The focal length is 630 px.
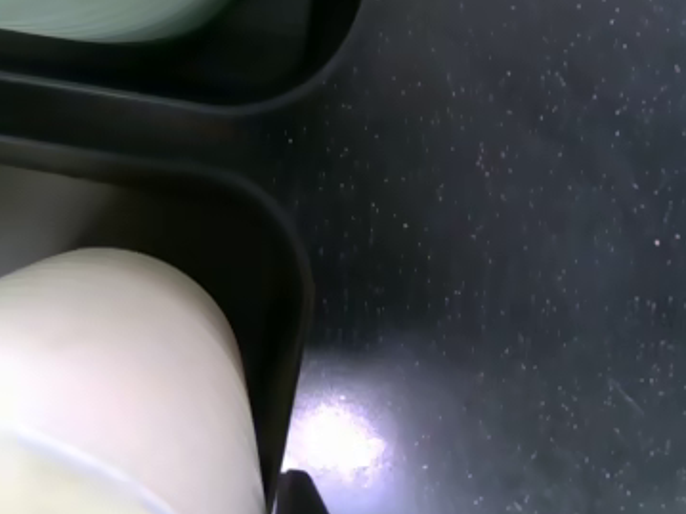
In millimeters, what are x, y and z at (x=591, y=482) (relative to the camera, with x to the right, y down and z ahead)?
(63, 58, 166)

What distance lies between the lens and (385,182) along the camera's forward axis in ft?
0.490

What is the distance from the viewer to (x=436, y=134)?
148 mm

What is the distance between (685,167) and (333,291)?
0.085 meters

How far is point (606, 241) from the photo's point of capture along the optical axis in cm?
15.5

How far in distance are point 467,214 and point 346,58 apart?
4.6 cm

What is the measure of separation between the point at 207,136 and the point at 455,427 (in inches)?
3.73

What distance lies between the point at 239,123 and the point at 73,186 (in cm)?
4.3

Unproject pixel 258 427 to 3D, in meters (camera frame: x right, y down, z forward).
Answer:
(-0.022, 0.044, 0.158)

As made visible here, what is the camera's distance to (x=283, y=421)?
0.157 metres

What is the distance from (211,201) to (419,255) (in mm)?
51

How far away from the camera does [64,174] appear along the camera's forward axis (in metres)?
0.145

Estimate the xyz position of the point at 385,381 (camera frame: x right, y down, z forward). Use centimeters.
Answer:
(1.0, 3.1, 15.8)

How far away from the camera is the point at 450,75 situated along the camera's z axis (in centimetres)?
14.6

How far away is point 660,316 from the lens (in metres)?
0.159

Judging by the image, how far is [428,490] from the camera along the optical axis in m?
0.164

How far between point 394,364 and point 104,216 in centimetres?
8.0

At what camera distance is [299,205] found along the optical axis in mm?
149
